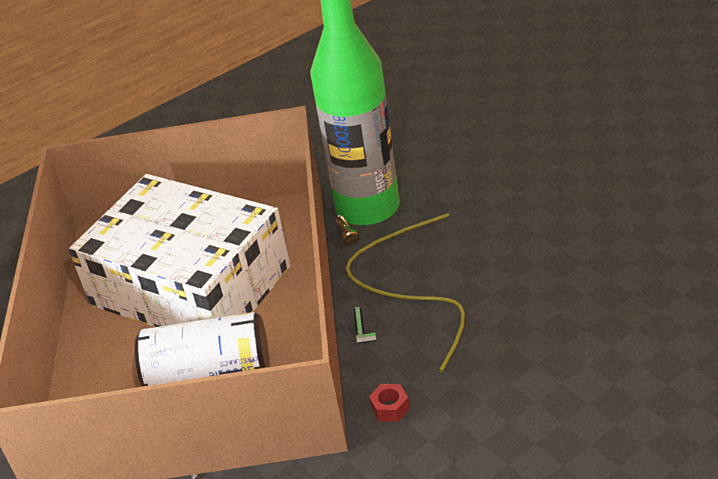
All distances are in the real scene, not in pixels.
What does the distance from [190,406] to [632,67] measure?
30.82 inches

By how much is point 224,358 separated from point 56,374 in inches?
8.01

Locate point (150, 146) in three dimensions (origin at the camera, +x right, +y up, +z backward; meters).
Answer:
(-0.237, 0.106, -1.275)

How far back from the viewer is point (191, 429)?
1.00 meters

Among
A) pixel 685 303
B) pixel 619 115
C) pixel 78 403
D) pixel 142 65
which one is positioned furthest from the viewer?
pixel 142 65

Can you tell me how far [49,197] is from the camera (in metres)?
1.25

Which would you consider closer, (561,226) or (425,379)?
(425,379)

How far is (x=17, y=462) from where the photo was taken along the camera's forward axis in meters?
1.01

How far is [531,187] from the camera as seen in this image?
1294mm

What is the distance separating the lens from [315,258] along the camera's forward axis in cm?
106.3

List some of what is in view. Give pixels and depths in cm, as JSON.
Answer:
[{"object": "hex key", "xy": [360, 328], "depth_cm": 114.5}]

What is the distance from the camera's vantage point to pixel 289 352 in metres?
1.14

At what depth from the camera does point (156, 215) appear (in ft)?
3.93

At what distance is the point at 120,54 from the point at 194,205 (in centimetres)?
212.1

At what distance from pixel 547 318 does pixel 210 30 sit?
7.565 ft

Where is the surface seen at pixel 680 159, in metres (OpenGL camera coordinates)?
(0.372, 0.093, -1.299)

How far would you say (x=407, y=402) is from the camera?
1056 mm

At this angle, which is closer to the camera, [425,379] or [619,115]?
[425,379]
